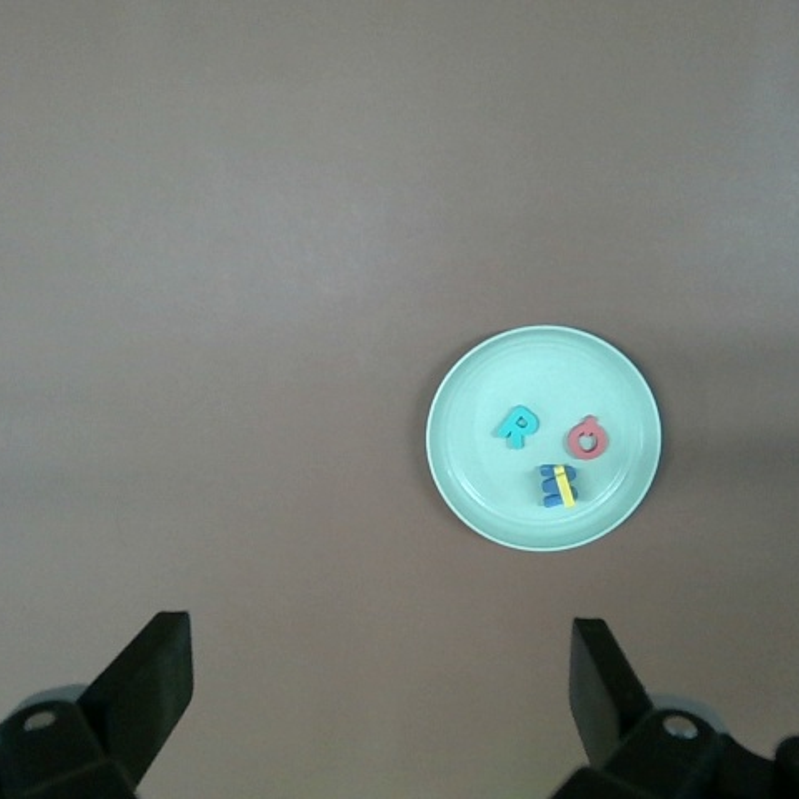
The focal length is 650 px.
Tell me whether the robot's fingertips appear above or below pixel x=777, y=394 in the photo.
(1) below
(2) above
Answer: 1
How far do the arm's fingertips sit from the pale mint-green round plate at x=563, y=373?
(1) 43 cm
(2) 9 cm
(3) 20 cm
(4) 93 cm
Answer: 1
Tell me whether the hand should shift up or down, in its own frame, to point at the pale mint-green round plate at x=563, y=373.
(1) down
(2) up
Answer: 2
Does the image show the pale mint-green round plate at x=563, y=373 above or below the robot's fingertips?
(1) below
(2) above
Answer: 2
